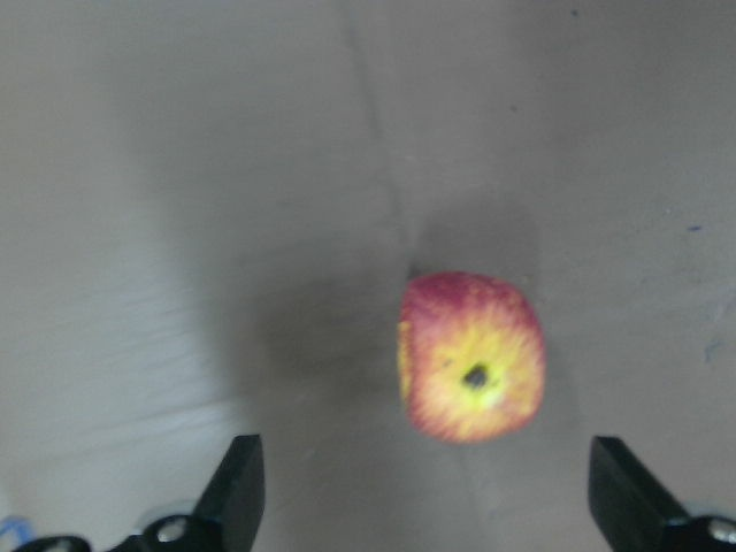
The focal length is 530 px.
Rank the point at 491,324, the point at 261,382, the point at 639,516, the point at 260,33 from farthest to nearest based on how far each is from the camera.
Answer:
the point at 261,382 > the point at 260,33 > the point at 491,324 > the point at 639,516

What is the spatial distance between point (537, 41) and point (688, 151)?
0.097 m

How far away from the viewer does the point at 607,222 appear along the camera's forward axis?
0.919ft

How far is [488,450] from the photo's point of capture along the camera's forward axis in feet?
0.969

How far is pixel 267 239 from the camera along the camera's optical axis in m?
0.278

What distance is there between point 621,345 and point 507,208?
98 mm

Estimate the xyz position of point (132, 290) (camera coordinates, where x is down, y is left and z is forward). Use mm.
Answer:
(8, 127, 281)

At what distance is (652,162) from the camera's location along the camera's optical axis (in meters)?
0.276

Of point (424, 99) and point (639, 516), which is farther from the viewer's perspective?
point (424, 99)

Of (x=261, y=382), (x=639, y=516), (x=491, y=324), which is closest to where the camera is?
(x=639, y=516)

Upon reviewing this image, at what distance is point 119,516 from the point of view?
29.8 cm

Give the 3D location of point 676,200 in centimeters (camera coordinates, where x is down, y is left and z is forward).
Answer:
(-3.9, -16.0, 27.9)

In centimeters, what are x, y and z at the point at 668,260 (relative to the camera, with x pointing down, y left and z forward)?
(-0.8, -15.8, 28.3)

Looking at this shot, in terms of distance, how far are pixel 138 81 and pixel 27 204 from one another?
8.6cm

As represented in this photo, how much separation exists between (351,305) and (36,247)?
0.548ft

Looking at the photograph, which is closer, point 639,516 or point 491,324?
point 639,516

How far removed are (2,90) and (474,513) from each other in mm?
335

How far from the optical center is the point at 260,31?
26.5cm

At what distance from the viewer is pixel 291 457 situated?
0.294 meters

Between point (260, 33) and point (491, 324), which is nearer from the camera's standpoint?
point (491, 324)

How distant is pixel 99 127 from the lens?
10.59 inches

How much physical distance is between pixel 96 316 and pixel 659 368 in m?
0.306

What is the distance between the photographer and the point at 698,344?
11.41 inches
